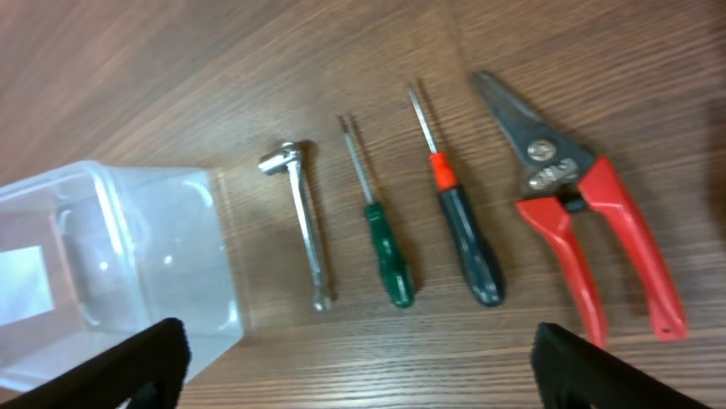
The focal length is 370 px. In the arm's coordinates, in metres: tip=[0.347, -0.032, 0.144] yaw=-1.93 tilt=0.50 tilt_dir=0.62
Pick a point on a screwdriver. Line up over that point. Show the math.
Screwdriver: pixel (480, 263)
Going straight down, the gripper lands at: (456, 228)
Gap right in the picture ≈ 0.016 m
Gap up in the picture ≈ -0.019 m
Picture right, in the arm's axes = (cos(yaw), sin(yaw)) = (cos(-1.93), sin(-1.93)) = (-0.352, -0.936)
Picture up, in the arm's axes = (-sin(yaw), cos(yaw)) = (0.936, -0.352)
Move = gap right * picture right + gap up * picture up = 0.016 * (-0.352, -0.936) + (-0.019) * (0.936, -0.352) = (-0.023, -0.008) m
New position = tip + move = (0.347, -0.032) + (-0.023, -0.008) = (0.324, -0.040) m
Distance to move = sqrt((-0.023)^2 + (-0.008)^2) = 0.024 m
Lined up to begin with (within 0.02 m)? 0.024 >= 0.02, so no
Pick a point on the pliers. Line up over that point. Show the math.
Pliers: pixel (573, 183)
Going straight down, the gripper lands at: (456, 228)
Gap right in the picture ≈ 0.060 m
Gap up in the picture ≈ 0.030 m
Picture right, in the arm's axes = (cos(yaw), sin(yaw)) = (cos(-1.93), sin(-1.93)) = (-0.352, -0.936)
Picture up, in the arm's axes = (-sin(yaw), cos(yaw)) = (0.936, -0.352)
Move = gap right * picture right + gap up * picture up = 0.060 * (-0.352, -0.936) + 0.030 * (0.936, -0.352) = (0.007, -0.067) m
New position = tip + move = (0.347, -0.032) + (0.007, -0.067) = (0.354, -0.099) m
Distance to move = sqrt(0.007^2 + (-0.067)^2) = 0.067 m
Lined up to begin with (within 0.02 m)? 0.067 >= 0.02, so no
